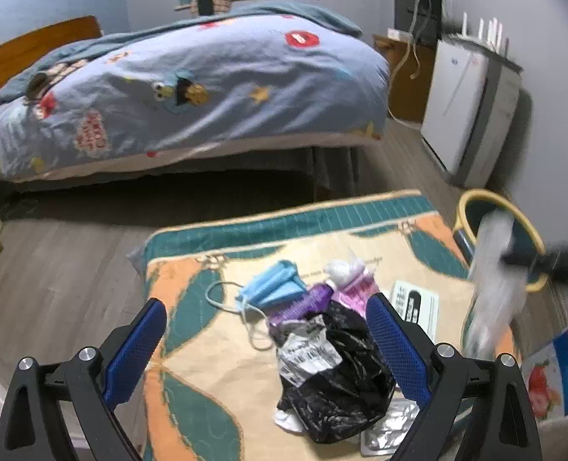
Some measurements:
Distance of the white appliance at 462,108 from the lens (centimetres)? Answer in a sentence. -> Seen from the camera, the white appliance at 462,108 lies at a depth of 71.9 cm.
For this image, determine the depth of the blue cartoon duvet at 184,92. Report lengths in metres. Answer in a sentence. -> The blue cartoon duvet at 184,92 appears at a camera distance of 0.509 m.
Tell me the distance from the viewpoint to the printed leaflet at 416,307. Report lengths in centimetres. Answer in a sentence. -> Measured from the camera, the printed leaflet at 416,307 is 28.6 cm away.
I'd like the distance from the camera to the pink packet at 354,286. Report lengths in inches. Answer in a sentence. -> Relative to the camera, the pink packet at 354,286 sits at a depth of 11.4 in.
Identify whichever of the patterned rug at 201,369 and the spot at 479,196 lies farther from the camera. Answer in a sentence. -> Of the patterned rug at 201,369 and the spot at 479,196, the camera is farther from the spot at 479,196.
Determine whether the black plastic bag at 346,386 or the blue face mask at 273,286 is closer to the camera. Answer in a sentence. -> Between the black plastic bag at 346,386 and the blue face mask at 273,286, the lens is nearest to the black plastic bag.
